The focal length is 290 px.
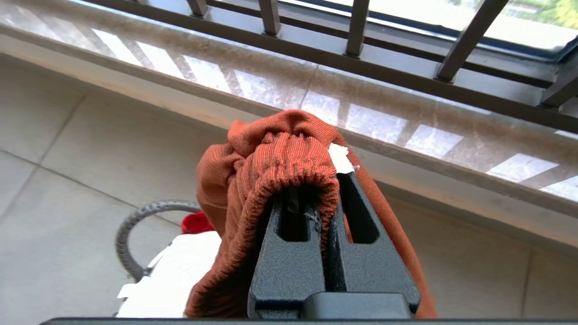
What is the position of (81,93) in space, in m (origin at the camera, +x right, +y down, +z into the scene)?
(-0.607, -0.205, 0.843)

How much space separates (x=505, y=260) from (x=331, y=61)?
0.55m

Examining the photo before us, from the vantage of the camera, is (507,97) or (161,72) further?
(161,72)

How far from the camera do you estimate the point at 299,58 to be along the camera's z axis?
497mm

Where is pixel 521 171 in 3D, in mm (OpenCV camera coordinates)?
(314, 10, 401)

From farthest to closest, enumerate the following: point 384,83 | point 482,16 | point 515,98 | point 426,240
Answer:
point 426,240 > point 384,83 > point 515,98 > point 482,16

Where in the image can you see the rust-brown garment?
(271, 158)

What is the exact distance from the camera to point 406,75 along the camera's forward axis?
15.94 inches

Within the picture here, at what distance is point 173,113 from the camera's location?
735 mm

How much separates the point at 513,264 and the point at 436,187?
25.2 centimetres

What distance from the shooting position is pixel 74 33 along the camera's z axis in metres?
0.56

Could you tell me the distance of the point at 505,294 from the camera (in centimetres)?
59.1

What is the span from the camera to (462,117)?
0.43 m

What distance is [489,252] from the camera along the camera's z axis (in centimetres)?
61.8

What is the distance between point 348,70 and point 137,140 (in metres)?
0.61

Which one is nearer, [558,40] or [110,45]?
[558,40]

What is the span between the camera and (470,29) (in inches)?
12.55

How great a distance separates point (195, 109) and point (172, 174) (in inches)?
7.51
